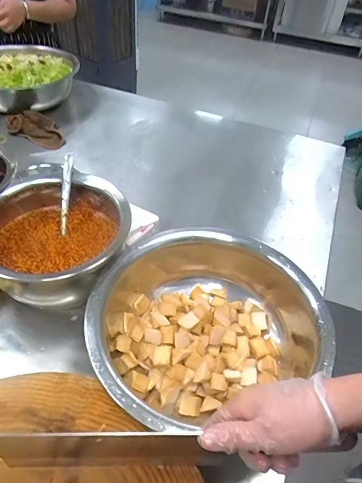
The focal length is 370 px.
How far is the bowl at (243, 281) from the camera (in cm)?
61.4
